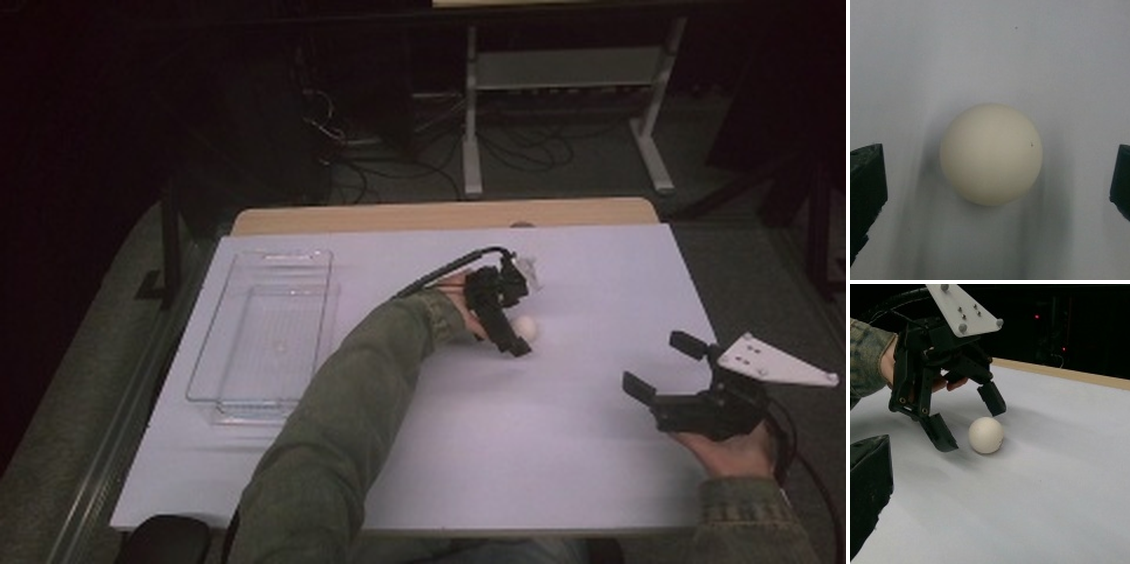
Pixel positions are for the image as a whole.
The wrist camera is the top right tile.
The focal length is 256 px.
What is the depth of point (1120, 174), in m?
0.087
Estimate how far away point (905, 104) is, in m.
0.132
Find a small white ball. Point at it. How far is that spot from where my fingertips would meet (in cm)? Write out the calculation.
Where the fingertips would meet: pixel (997, 155), depth ≈ 11.4 cm
Small white ball: pixel (991, 154), depth ≈ 8.7 cm
Ahead = object depth − fingertip depth = 8.7 − 11.4 = -2.7 cm
Right of the fingertips ≈ -0.4 cm
Down from the fingertips ≈ -0.2 cm
Distance = √(ahead² + right² + down²) = √((-2.7)² + (-0.4)² + (-0.2)²) = 2.7 cm
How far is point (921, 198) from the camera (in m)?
0.121
